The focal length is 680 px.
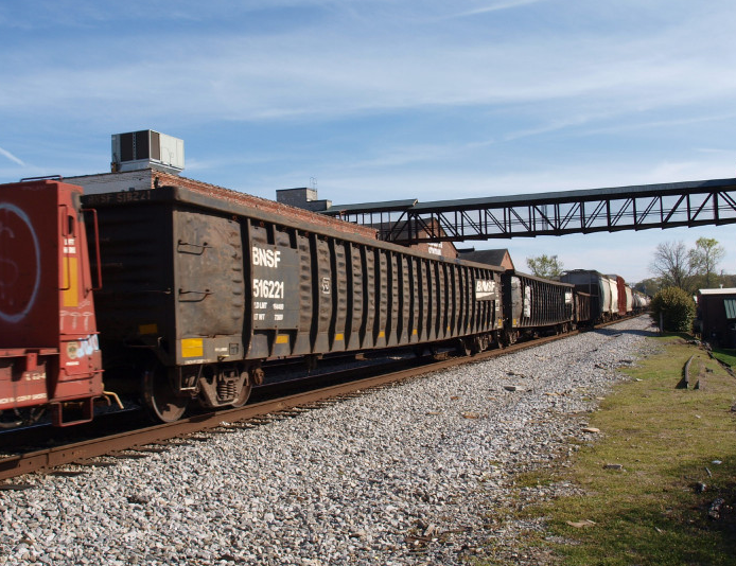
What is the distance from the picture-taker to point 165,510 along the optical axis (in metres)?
6.04

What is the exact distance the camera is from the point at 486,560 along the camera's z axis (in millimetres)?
5040

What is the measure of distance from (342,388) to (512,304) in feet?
52.2

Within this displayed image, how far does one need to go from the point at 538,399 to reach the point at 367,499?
24.4 ft

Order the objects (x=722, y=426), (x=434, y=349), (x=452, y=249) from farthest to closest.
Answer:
1. (x=452, y=249)
2. (x=434, y=349)
3. (x=722, y=426)

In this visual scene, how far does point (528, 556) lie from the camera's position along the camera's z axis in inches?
199

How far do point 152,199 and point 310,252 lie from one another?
4.03 m

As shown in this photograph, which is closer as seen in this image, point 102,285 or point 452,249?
point 102,285

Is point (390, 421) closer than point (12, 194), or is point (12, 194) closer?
point (12, 194)

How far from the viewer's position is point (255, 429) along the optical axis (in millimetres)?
9727

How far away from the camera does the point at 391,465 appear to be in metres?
7.86

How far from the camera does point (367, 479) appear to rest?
23.8 ft

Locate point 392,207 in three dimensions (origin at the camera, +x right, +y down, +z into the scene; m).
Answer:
(1.66, -5.06, 45.65)

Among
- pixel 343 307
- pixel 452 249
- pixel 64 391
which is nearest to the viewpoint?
pixel 64 391

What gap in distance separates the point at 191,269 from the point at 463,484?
14.5 ft

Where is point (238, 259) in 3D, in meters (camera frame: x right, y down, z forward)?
(-1.91, -0.35, 10.06)

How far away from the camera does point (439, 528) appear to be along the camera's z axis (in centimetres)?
581

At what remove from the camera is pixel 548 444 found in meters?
9.13

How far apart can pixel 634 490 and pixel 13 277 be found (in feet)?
22.3

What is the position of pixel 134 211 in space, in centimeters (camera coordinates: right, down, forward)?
(-305, -93, 892)

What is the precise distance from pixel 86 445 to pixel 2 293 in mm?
1972

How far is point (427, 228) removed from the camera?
158ft

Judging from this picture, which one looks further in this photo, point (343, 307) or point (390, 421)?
point (343, 307)
